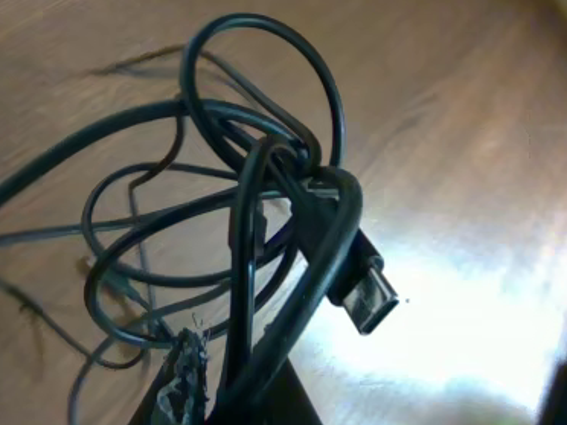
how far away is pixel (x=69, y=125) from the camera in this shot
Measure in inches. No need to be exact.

13

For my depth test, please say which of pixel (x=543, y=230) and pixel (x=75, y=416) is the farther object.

pixel (x=543, y=230)

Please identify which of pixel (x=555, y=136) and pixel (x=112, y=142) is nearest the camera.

pixel (x=112, y=142)

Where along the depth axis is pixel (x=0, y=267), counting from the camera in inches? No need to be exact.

11

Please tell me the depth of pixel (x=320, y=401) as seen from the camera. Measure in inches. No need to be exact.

16

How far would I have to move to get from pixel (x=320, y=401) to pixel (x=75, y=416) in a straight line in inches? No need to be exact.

7

